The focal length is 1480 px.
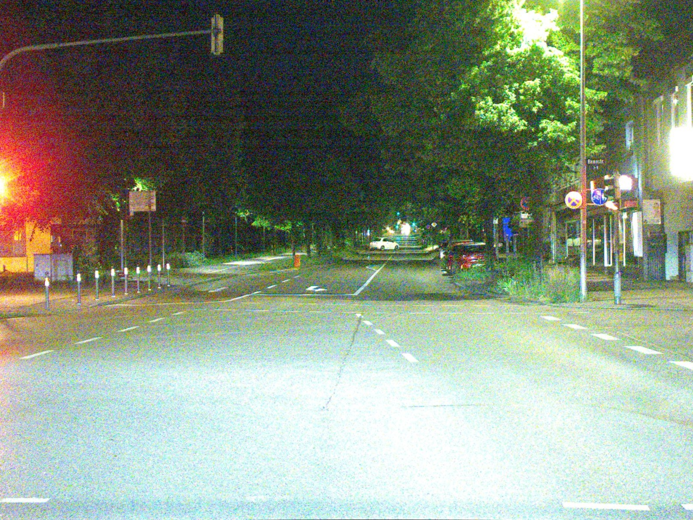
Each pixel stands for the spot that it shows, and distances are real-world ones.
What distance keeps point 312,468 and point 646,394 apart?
617 centimetres

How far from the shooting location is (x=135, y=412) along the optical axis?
511 inches

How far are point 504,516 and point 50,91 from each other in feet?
177

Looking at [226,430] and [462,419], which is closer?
[226,430]

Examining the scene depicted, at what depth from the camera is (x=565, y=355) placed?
20.4 m

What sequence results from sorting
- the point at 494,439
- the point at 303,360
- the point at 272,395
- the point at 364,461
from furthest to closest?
the point at 303,360 > the point at 272,395 > the point at 494,439 > the point at 364,461

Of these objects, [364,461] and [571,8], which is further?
[571,8]

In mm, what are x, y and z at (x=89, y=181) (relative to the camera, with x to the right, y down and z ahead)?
(-10280, -3123, 59453)

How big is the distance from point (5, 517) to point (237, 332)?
16523 millimetres

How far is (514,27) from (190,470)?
1171 inches

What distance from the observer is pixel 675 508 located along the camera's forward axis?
8.56 meters

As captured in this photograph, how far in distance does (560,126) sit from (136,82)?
2335 centimetres

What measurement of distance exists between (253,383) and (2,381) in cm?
265

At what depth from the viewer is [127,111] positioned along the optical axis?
5783 cm

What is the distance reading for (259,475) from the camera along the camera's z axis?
9557 mm

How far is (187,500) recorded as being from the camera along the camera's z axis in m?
8.73

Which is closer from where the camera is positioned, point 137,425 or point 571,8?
point 137,425

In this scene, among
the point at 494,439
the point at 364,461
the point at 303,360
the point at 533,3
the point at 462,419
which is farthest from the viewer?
the point at 533,3

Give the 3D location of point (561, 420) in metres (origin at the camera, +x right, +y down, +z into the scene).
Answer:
(1.84, 1.36, 12.69)

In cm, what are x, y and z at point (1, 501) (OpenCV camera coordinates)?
(-199, 139, 859)

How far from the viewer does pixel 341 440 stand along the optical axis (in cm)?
1129

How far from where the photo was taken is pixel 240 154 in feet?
233

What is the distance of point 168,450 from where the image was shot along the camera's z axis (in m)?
10.7
